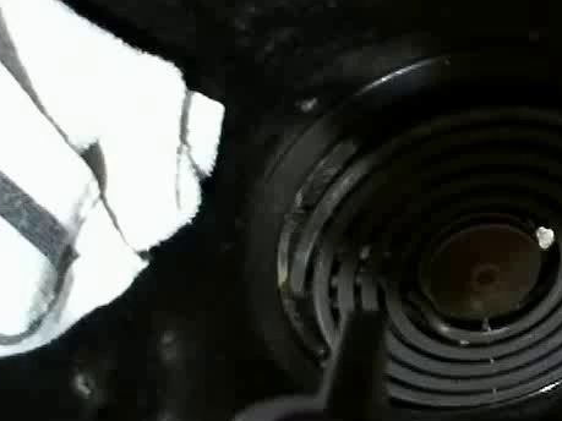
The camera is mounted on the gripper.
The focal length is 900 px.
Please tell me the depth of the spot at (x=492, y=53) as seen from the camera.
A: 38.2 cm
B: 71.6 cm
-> A
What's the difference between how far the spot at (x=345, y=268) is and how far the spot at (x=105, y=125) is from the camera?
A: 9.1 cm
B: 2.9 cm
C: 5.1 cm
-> A
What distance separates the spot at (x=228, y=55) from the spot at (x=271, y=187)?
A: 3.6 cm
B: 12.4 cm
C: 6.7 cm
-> C
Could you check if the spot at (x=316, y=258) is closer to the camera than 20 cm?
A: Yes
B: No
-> B
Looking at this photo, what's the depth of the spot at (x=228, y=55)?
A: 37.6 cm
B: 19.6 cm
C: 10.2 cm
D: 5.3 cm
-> A
